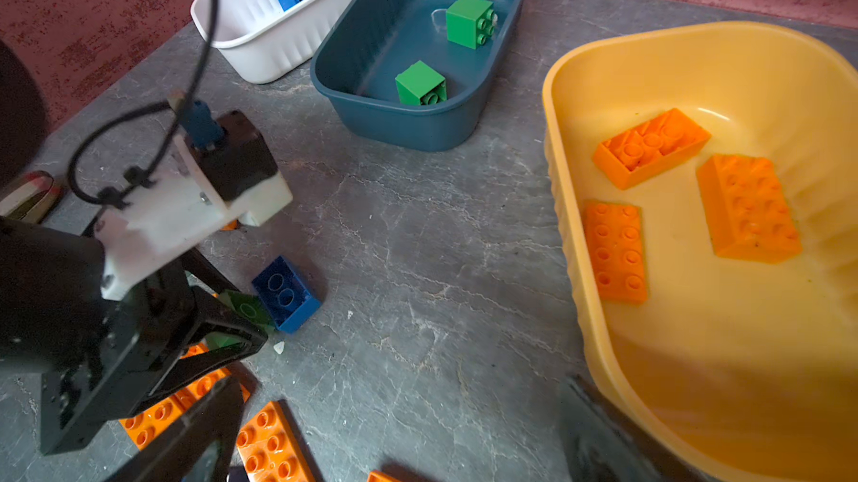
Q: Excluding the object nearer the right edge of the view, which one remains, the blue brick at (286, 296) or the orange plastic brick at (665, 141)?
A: the blue brick
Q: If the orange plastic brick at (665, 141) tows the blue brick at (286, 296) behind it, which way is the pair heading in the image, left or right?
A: right
